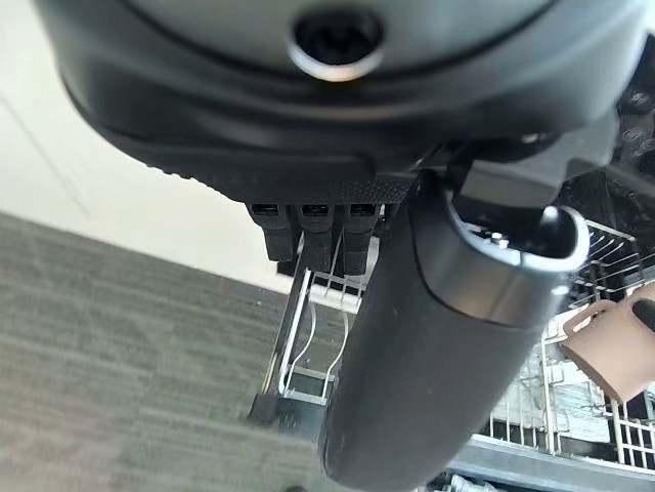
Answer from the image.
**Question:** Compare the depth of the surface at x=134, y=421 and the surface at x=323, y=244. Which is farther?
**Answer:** The surface at x=134, y=421 is farther.

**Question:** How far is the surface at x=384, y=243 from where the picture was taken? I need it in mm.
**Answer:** Somewhere near 72 mm.

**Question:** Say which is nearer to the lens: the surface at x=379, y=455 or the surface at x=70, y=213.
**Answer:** The surface at x=379, y=455, it seems.

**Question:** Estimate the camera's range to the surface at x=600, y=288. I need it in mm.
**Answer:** I'd estimate 445 mm.

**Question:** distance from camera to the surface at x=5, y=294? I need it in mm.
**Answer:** Estimated at 644 mm.

